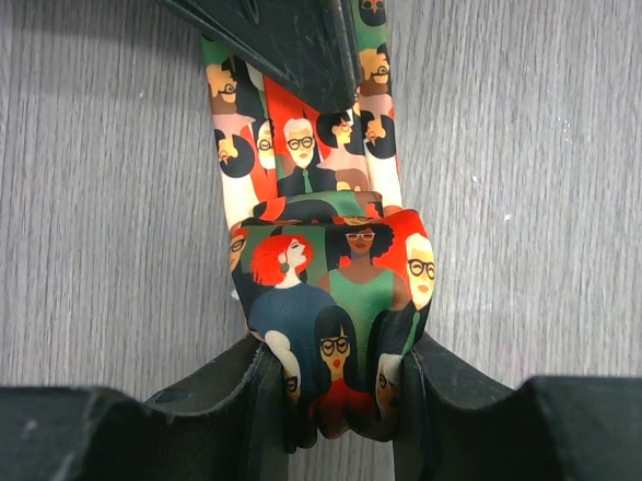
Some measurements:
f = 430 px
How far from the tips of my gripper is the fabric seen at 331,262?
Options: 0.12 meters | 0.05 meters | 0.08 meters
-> 0.05 meters
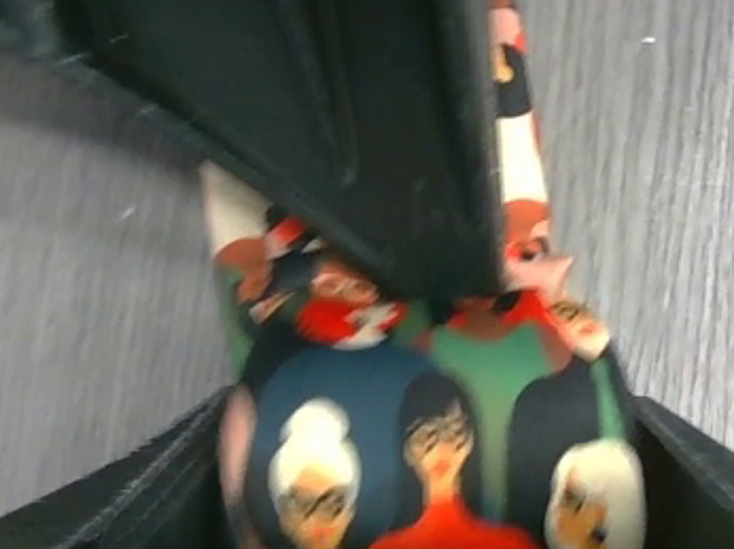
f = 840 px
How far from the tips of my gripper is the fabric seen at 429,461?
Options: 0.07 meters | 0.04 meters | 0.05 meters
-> 0.04 meters
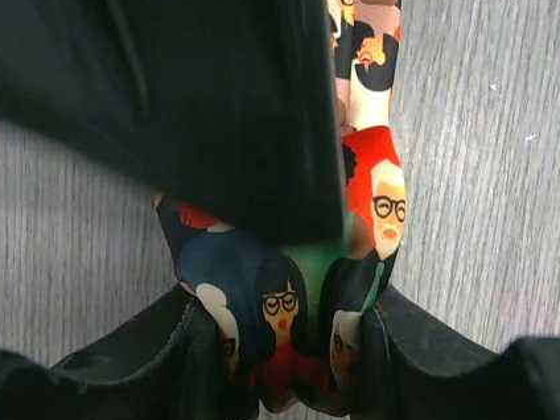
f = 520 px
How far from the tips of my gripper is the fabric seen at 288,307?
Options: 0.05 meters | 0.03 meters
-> 0.05 meters
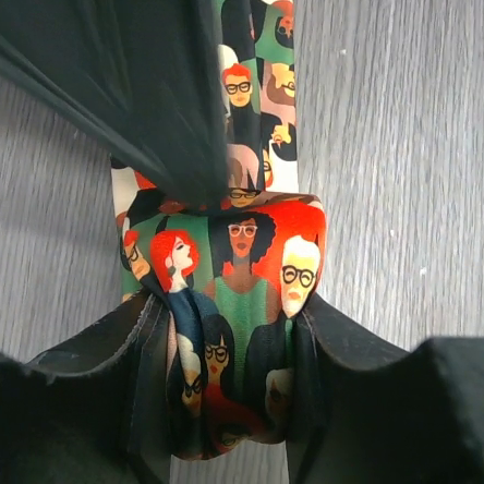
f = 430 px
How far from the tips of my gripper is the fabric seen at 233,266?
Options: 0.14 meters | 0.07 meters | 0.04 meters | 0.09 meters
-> 0.04 meters
